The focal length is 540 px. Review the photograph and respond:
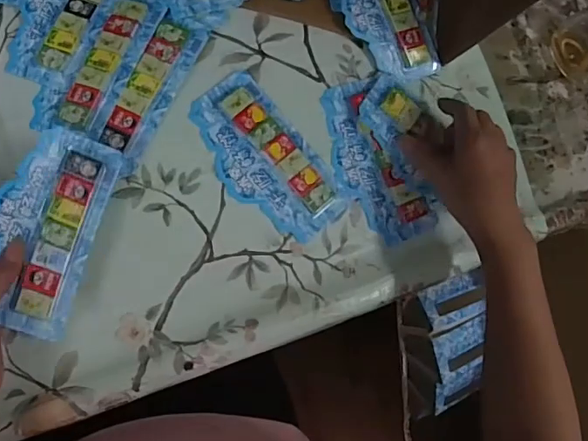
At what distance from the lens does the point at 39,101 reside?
1.304ft

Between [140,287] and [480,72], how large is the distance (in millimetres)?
402

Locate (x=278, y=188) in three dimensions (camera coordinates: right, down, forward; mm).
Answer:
(-12, -26, 442)

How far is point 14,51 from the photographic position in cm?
39.5

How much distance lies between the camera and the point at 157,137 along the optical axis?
1.371 ft

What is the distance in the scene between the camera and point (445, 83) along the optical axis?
509 mm

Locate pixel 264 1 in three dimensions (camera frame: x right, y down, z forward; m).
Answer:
(-0.019, -0.200, 0.462)

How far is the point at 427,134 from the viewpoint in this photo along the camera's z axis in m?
0.477

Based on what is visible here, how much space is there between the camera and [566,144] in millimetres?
556

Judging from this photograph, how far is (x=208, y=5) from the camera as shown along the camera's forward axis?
1.402 ft

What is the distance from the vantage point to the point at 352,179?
1.526 feet

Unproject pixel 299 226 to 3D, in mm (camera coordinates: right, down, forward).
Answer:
(5, 5, 444)

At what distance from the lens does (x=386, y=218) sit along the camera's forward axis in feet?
1.534
